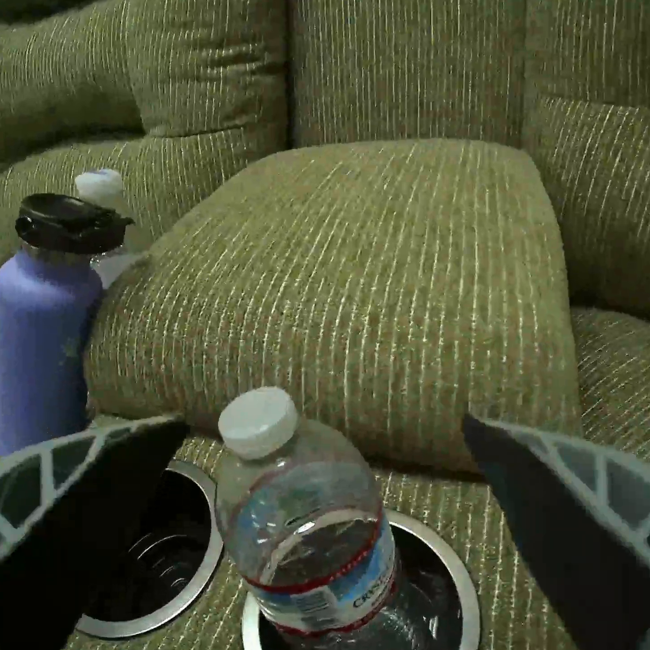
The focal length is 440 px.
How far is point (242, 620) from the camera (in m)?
0.189
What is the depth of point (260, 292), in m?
0.257
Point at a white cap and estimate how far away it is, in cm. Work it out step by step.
Position in the image: (260, 421)
Edges: (224, 440), (294, 404)
Size in pixels = √((294 − 224)² + (440 − 404)²) = 79 px
True size ≈ 2.6 cm
Distance = focal length × true size / size in pixels = 440 × 2.6 / 79 = 14.5 cm
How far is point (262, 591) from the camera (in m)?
0.149
